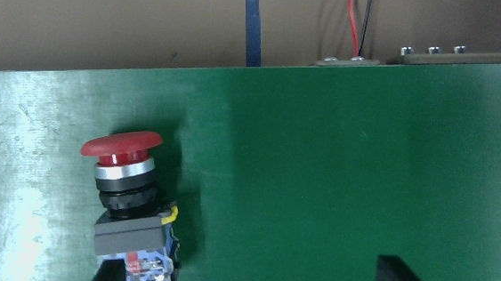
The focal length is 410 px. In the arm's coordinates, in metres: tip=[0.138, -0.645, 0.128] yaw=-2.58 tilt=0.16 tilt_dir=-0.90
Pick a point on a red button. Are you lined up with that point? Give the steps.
Red button: at (129, 207)
Going straight down, the gripper lands at: (242, 230)
Offset right in the image ≈ -0.056 m
Offset up in the image ≈ 0.016 m
Image right, in the arm's axes = (cos(yaw), sin(yaw)) = (cos(-2.58), sin(-2.58)) = (-0.846, -0.533)
Image up, in the arm's axes = (-sin(yaw), cos(yaw)) = (0.533, -0.846)
Move = offset right × image right + offset up × image up = -0.056 × (-0.846, -0.533) + 0.016 × (0.533, -0.846) = (0.056, 0.016) m
Target = tip + move = (0.138, -0.645) + (0.056, 0.016) = (0.194, -0.629) m
Length of the move = √(0.056² + 0.016²) = 0.058 m
Lined up (within 0.02 m)? 0.058 ≥ 0.02, so no
